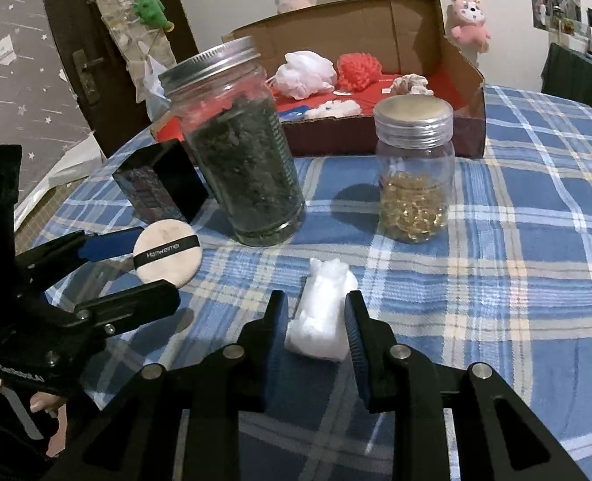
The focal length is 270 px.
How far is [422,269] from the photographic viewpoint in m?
0.139

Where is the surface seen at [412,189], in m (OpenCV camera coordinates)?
(0.059, -0.026, 0.129)

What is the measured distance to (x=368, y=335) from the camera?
3.41 inches

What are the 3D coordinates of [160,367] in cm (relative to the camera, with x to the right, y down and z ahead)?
(-4.2, 3.9, 7.0)

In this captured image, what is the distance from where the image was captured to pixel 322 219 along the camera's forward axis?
188 mm

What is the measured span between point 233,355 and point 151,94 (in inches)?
50.59

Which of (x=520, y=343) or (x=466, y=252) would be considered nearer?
(x=520, y=343)

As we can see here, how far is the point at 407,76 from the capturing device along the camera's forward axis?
0.812ft

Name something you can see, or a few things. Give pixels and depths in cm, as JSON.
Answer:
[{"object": "cardboard box", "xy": [462, 67], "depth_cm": 19.0}, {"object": "white cotton wad", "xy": [325, 293], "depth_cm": 12.5}, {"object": "puff", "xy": [166, 252], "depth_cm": 17.7}]

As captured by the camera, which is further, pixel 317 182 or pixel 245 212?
pixel 317 182

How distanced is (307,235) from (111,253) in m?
0.150

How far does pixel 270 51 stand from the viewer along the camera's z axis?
1.302 ft

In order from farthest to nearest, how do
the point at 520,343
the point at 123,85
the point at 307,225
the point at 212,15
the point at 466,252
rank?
the point at 212,15 > the point at 123,85 > the point at 307,225 > the point at 466,252 > the point at 520,343

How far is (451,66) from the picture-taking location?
0.243 metres

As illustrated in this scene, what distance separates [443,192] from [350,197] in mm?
77

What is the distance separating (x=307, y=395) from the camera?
0.366 ft

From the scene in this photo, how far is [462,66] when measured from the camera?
0.190 metres

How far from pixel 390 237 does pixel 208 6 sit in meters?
1.610
